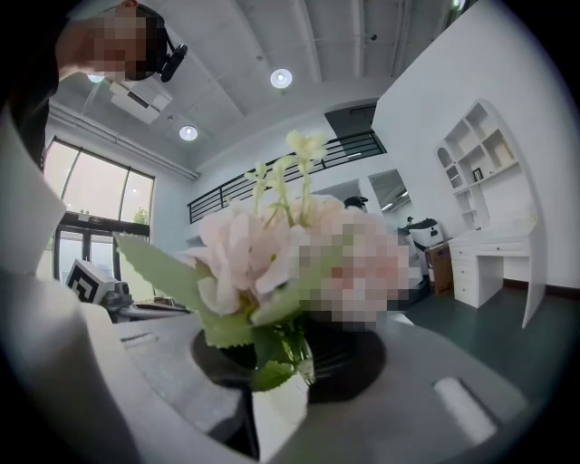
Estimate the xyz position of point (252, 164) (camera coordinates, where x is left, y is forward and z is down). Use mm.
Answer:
(1158, 3849, -2015)

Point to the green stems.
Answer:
(288, 350)

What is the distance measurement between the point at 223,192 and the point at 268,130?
8.240 ft

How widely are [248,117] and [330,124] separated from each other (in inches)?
114.66

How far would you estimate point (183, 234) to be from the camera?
13.066ft

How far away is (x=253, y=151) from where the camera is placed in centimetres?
390.4

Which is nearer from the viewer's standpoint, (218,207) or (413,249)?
(413,249)

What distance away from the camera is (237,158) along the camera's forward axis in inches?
159.19

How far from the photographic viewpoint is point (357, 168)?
285.0cm

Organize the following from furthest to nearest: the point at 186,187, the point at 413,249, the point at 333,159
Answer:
the point at 186,187 → the point at 333,159 → the point at 413,249

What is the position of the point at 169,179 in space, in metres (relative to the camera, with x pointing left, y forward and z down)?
(4.322, 3.808, -1.825)

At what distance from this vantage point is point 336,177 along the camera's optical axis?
296.5 centimetres

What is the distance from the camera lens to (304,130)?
3580 mm

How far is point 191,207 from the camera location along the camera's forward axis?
4.40 m

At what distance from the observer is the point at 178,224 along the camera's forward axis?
391.2 cm

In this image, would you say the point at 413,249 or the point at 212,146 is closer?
the point at 413,249

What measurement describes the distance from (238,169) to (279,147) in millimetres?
1441

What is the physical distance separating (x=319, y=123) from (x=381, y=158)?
2.15 metres
